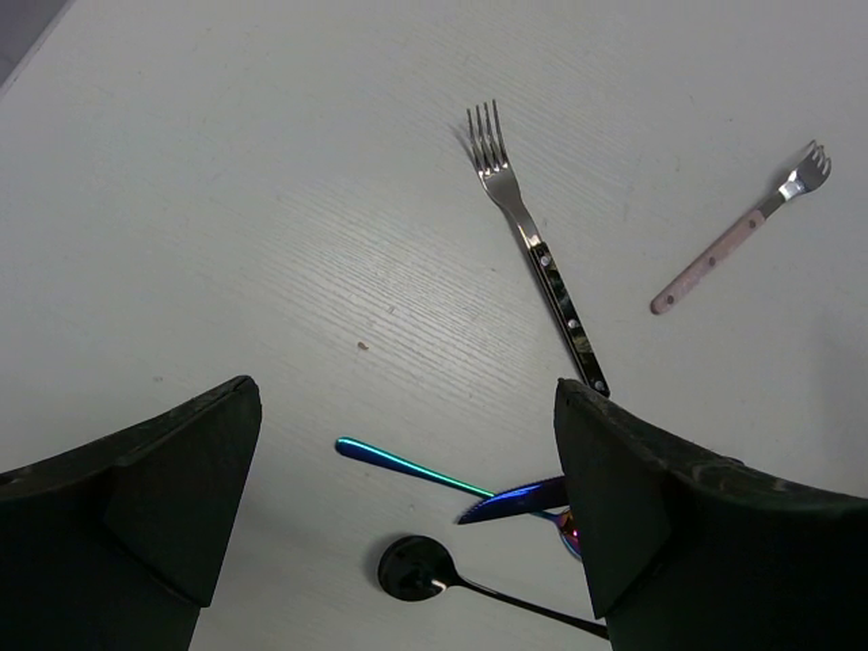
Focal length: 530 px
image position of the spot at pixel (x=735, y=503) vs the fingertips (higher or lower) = Lower
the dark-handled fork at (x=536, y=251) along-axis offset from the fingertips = 18.6 cm
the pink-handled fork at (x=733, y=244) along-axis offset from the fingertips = 22.1 cm
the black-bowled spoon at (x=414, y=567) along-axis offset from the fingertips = 0.9 cm
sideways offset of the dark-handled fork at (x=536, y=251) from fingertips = Right by 7.9 cm
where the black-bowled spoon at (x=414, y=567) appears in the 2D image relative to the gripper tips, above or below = Below
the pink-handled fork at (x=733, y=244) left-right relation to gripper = Right
